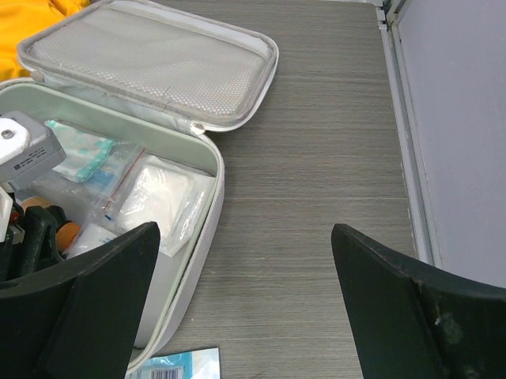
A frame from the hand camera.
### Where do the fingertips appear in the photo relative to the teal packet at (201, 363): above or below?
The fingertips appear above the teal packet at (201, 363) in the photo.

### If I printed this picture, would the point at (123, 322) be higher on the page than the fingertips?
No.

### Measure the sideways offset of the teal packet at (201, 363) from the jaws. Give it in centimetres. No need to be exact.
Looks like 5 cm to the left.

